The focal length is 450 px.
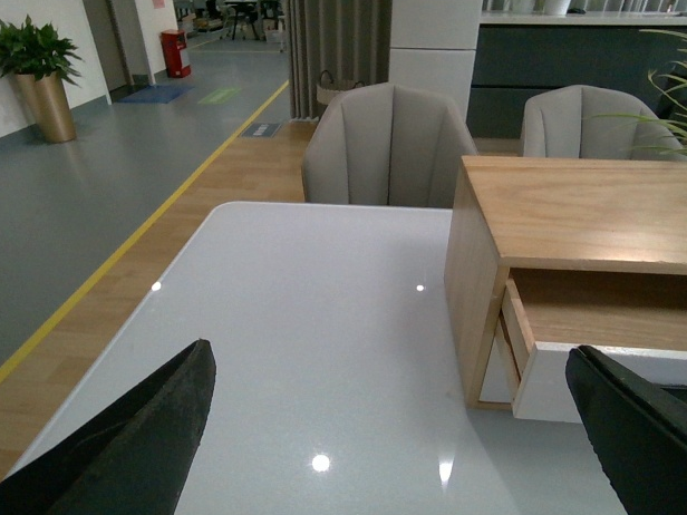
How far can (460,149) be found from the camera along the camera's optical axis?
114.0 cm

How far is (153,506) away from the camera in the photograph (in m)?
0.08

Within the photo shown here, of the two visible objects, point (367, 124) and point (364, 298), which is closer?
point (364, 298)

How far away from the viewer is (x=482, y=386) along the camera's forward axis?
0.48m

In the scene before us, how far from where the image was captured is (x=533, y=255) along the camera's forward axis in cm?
39.3

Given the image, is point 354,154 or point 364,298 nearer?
point 364,298

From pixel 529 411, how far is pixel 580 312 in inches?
5.70

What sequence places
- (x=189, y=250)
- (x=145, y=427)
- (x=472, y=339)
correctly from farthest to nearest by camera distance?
(x=189, y=250) → (x=472, y=339) → (x=145, y=427)

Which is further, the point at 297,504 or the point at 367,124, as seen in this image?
the point at 367,124

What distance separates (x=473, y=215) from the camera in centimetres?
51.2

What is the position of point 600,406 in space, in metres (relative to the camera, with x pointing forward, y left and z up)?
(0.089, -0.052, -0.030)

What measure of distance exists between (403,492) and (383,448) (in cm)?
5.1

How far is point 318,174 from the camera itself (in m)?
1.17

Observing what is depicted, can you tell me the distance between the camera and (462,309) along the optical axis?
552 millimetres

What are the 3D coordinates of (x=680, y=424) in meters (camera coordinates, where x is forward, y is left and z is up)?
(0.072, -0.056, -0.027)

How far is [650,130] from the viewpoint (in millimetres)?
1062

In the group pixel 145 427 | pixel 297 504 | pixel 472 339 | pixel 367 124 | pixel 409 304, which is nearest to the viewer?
pixel 145 427

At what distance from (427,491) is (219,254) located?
0.53 m

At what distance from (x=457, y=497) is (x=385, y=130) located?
3.251 ft

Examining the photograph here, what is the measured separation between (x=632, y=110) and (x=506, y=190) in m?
0.86

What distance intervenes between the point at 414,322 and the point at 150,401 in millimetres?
589

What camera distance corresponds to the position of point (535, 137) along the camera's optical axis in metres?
1.14

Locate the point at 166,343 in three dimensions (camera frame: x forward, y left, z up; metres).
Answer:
(0.604, 0.240, -0.118)
